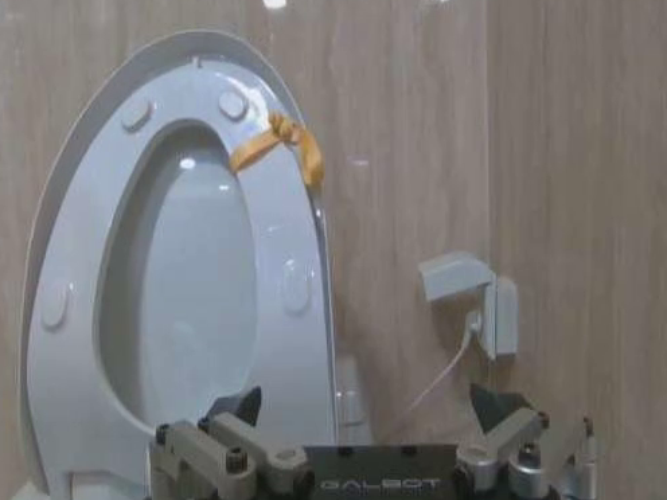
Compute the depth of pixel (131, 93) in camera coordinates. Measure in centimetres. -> 60.6 cm
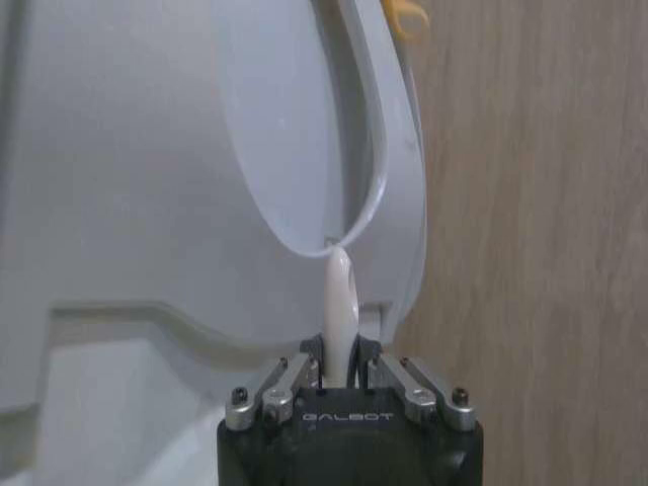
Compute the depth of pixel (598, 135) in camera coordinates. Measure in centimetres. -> 51.9 cm
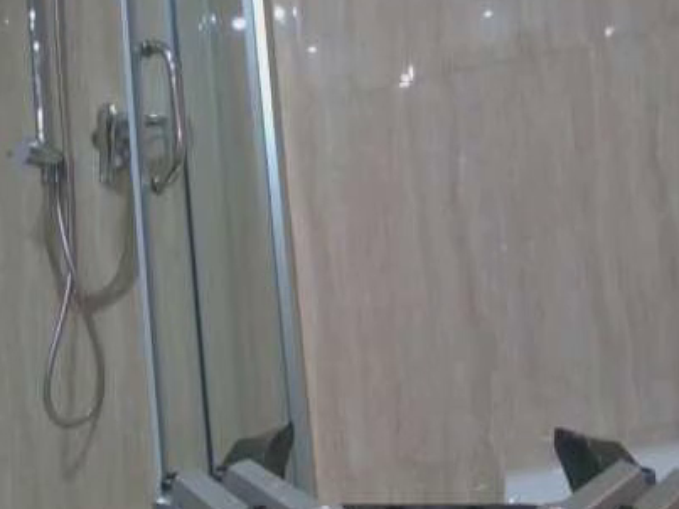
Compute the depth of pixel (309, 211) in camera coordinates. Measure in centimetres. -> 114.7 cm
